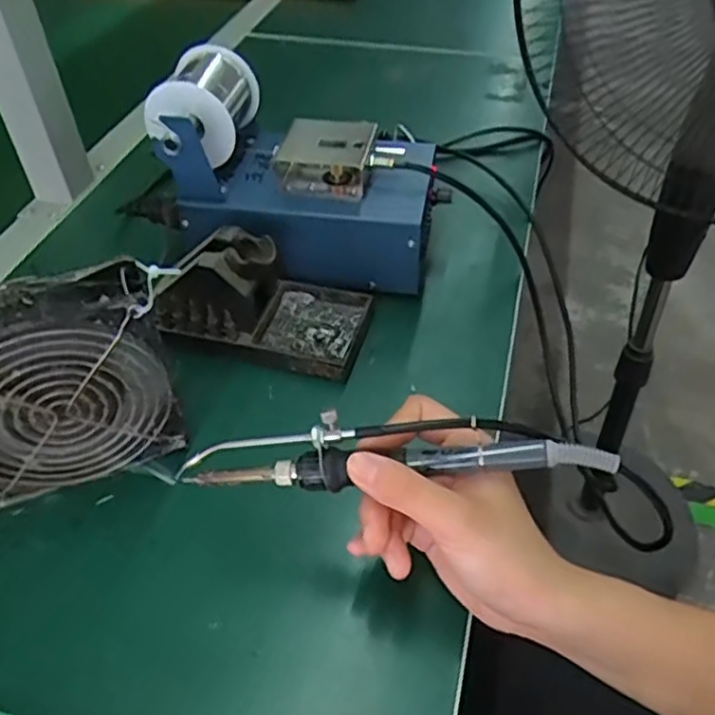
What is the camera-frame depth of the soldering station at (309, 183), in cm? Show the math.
Edges: (144, 112), (428, 245)
True size parallel to the image plane ≈ 23.8 cm
Size in the image = √((428 - 144)² + (245 - 112)²) = 314 px
Focal length ≈ 690 px
Depth = focal length · true size / size in the image = 690 · 23.8 / 314 = 52.3 cm
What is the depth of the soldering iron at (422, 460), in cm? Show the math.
Edges: (200, 452), (619, 469)
True size parallel to the image plane ≈ 19.8 cm
Size in the image = √((619 - 200)² + (469 - 452)²) = 419 px
Depth = focal length · true size / size in the image = 690 · 19.8 / 419 = 32.6 cm
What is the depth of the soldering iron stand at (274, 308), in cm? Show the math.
Edges: (162, 280), (363, 343)
True size parallel to the image plane ≈ 14.5 cm
Size in the image = √((363 - 162)² + (343 - 280)²) = 211 px
Depth = focal length · true size / size in the image = 690 · 14.5 / 211 = 47.4 cm
